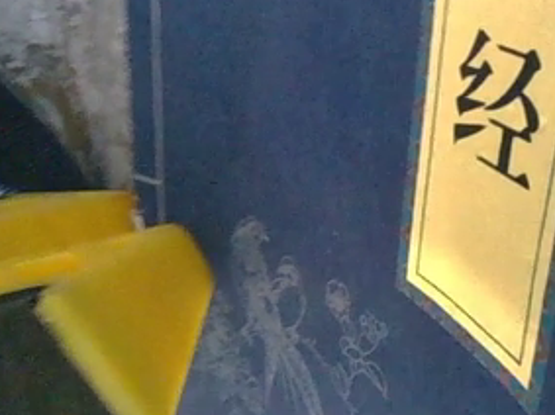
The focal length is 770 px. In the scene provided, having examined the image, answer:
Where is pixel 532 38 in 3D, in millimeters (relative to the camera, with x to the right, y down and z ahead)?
(28, -19, 80)

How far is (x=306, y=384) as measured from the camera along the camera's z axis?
0.479ft

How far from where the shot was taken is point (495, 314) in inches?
3.77

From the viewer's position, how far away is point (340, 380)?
0.447 ft

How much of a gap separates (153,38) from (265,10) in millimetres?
42

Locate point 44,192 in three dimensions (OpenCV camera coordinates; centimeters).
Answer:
(-6.0, -0.4, 21.2)

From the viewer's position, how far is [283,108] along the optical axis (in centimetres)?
13.5

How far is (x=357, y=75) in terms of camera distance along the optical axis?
0.376 feet

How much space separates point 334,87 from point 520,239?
44 mm

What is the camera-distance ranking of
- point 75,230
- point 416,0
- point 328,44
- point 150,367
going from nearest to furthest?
point 416,0 < point 328,44 < point 150,367 < point 75,230

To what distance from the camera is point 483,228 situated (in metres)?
0.095

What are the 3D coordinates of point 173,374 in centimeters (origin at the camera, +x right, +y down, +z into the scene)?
(-1.8, 3.0, 14.5)

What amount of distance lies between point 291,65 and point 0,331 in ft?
0.201

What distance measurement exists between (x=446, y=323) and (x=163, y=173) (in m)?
0.089

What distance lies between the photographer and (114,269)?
0.458 ft

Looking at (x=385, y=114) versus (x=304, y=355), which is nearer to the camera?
(x=385, y=114)

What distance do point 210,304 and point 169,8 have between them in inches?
2.52

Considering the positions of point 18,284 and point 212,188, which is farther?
point 212,188

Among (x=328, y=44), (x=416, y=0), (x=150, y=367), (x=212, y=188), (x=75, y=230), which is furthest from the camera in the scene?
(x=75, y=230)

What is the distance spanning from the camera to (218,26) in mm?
146

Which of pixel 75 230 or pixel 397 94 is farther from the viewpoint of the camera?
pixel 75 230

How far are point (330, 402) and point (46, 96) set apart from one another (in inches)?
4.57

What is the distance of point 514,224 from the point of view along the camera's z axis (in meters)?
0.089
